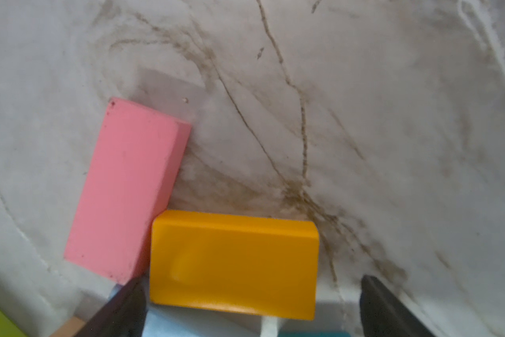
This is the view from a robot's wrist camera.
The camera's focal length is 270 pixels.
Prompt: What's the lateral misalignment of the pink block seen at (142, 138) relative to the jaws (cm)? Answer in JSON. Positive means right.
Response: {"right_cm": -4.1}

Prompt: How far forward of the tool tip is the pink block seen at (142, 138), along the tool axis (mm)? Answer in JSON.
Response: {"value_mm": 22}

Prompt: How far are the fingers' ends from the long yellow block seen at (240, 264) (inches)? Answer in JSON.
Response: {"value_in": 0.4}

